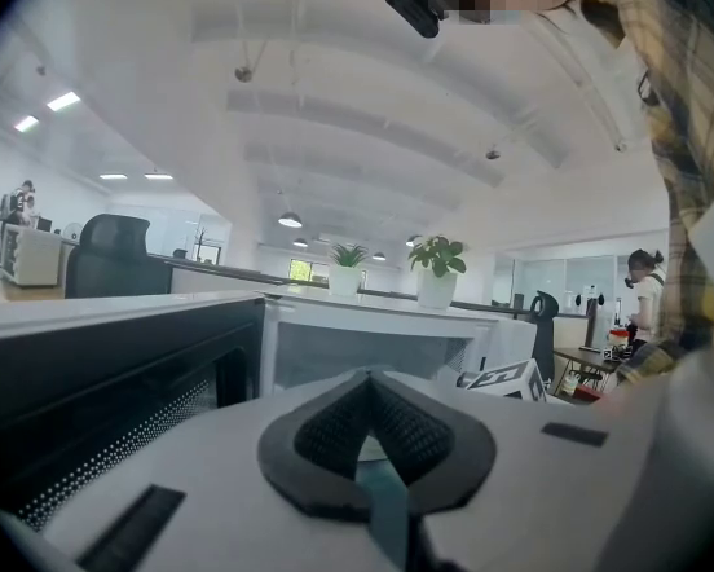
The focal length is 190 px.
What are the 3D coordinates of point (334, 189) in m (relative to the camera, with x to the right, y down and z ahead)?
(-0.554, -2.279, 4.281)

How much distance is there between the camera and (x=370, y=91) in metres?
1.93

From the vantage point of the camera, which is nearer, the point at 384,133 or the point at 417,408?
the point at 417,408

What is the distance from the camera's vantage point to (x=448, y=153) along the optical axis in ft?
9.29

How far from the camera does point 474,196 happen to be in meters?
3.77

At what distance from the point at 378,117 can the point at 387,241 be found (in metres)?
4.02

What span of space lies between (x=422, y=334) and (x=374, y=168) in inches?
162.74

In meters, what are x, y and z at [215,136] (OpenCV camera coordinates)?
(-2.534, -2.556, 2.441)

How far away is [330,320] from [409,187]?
4460mm

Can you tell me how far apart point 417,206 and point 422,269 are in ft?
15.61

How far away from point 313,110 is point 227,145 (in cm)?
188.1

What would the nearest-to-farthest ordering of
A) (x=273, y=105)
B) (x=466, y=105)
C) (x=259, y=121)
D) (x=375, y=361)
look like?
(x=375, y=361)
(x=466, y=105)
(x=273, y=105)
(x=259, y=121)

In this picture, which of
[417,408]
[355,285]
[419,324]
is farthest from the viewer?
[355,285]

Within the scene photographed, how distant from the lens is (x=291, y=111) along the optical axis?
2406 mm

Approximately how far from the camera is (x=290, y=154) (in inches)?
131.73

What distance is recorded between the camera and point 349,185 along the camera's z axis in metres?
4.09

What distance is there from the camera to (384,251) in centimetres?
636.0

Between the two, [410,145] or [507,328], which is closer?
[507,328]

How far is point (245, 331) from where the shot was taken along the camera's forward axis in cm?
15.4

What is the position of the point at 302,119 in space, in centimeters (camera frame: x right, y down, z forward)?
(-95.6, -275.1, 255.3)

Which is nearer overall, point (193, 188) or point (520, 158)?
point (520, 158)

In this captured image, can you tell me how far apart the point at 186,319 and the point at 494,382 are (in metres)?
0.23

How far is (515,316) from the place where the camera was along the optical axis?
3.323 ft
